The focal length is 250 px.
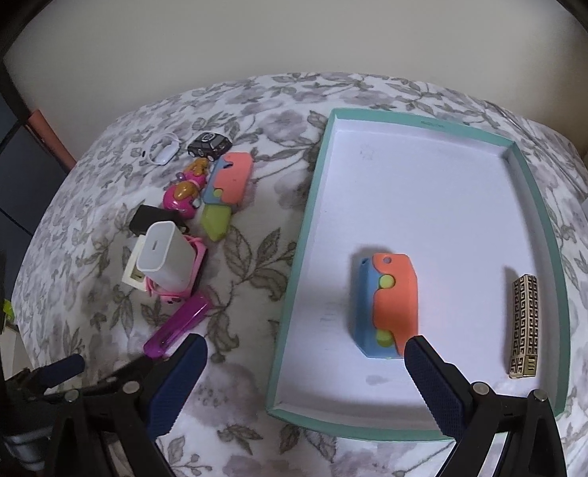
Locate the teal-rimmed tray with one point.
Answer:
(538,207)

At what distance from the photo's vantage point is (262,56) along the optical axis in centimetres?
40.7

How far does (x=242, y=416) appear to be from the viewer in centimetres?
13.9

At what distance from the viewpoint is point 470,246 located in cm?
16.7

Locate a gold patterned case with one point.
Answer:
(525, 324)

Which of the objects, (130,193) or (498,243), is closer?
(498,243)

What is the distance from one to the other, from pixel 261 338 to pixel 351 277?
0.080 m

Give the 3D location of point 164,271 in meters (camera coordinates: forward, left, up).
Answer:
(0.154, 0.091, -0.021)

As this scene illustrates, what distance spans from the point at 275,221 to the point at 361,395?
15.9 centimetres

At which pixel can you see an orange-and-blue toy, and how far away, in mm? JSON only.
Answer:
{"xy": [390, 299], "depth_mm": 141}

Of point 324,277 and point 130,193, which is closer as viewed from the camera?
point 324,277

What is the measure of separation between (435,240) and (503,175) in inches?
5.81

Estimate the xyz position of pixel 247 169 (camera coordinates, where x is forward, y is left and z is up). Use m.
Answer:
(0.245, 0.048, 0.072)

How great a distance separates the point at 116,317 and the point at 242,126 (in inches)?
11.42

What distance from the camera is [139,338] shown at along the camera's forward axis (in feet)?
0.609

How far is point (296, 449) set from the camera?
4.74 inches

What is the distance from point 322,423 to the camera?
11.4cm

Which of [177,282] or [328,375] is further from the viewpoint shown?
[177,282]

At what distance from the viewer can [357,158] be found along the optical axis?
0.238 m

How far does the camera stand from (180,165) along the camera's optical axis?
30.7 cm
